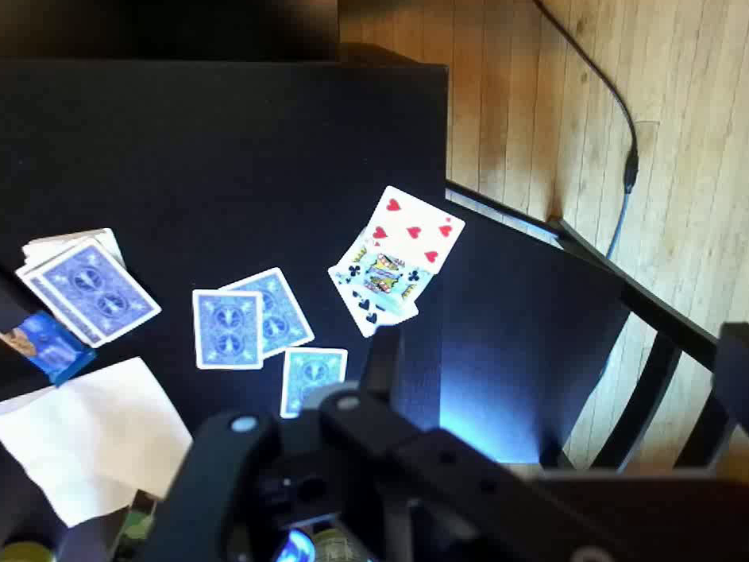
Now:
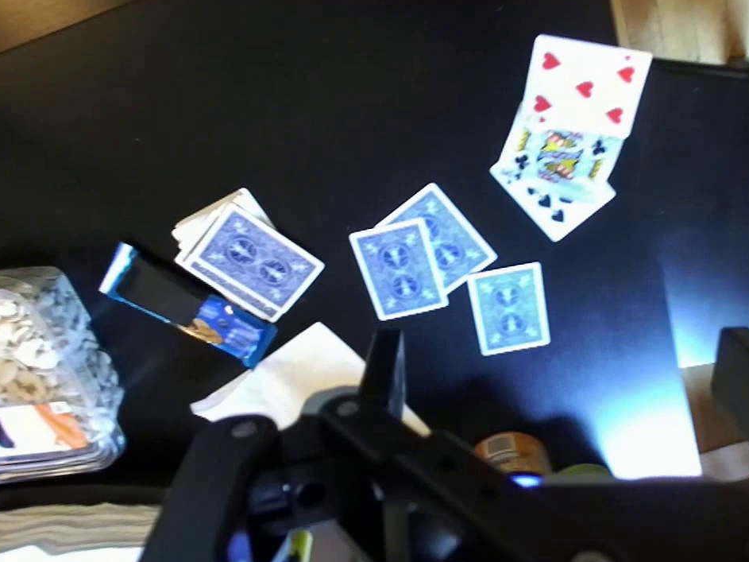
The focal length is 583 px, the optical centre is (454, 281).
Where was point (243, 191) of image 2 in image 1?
[107, 230]
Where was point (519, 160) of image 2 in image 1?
[352, 269]
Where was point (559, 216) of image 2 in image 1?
[372, 318]
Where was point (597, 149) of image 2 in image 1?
[413, 277]
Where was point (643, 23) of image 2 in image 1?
[492, 169]
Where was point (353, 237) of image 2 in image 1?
[195, 292]
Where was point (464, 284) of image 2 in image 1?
[281, 354]
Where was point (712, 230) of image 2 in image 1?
[498, 352]
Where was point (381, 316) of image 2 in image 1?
[199, 365]
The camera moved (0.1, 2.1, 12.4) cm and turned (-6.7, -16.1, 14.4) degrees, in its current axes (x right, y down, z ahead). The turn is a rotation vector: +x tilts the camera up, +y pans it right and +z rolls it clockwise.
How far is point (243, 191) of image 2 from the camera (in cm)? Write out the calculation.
Same point in image 1: (107, 230)
Lens distortion: small
Without the rotation = (107, 230) rotated by (6.7, 16.1, -14.4) degrees = (289, 231)
Shift in x = 289 - 243 = 46 px
Pixels from centre = 289 - 454 = -165 px
Depth = (focal length * move right - pixels from centre * move ahead) / shift = (583 * 0.1 - (-165) * 12.4) / 46 = (58.3 - (-2046)) / 46 = 2104.3 / 46 = 45.7 cm
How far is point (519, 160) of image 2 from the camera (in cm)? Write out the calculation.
Same point in image 1: (352, 269)
Lens distortion: small
Without the rotation = (352, 269) rotated by (6.7, 16.1, -14.4) degrees = (507, 206)
Shift in y = 206 - 160 = 46 px
Pixels from centre = 206 - 281 = -75 px
Depth = (focal length * move down - pixels from centre * move ahead) / shift = (583 * 2.1 - (-75) * 12.4) / 46 = (1224.3 - (-930)) / 46 = 2154.3 / 46 = 46.8 cm
